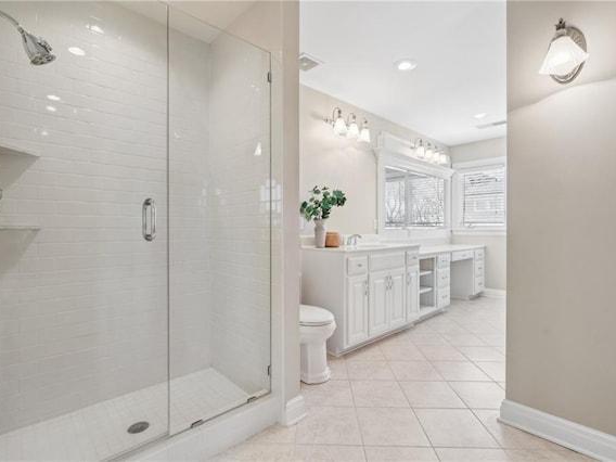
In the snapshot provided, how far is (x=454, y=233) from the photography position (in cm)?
552

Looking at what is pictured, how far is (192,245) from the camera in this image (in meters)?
2.36

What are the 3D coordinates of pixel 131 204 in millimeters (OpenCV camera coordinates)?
(-1121, -169, 2118)

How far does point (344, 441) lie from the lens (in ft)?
5.52

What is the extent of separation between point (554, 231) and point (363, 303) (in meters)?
1.57

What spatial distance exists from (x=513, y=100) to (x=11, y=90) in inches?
102

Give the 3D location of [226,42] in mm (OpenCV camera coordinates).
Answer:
(-557, -1279, 2270)

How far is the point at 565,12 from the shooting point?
5.30 ft

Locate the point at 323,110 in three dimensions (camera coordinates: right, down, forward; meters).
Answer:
(0.16, -1.25, 3.45)

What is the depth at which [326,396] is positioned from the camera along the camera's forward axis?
2148 mm

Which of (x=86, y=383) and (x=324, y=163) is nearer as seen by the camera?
(x=86, y=383)

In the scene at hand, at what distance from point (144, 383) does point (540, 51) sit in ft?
9.69

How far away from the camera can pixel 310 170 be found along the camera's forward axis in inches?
129

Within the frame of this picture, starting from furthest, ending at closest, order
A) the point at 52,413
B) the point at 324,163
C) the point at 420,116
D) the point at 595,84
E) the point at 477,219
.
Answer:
the point at 477,219 > the point at 420,116 > the point at 324,163 > the point at 52,413 > the point at 595,84

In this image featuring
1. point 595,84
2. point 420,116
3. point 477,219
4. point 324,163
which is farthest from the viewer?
point 477,219

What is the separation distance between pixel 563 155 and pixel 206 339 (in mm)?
2395

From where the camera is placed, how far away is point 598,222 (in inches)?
60.5

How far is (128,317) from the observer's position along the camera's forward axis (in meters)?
2.13

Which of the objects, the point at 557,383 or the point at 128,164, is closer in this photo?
the point at 557,383

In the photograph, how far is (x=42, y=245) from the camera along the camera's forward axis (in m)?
1.80

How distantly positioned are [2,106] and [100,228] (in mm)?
751

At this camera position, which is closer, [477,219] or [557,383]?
[557,383]

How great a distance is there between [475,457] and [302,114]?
9.33 ft
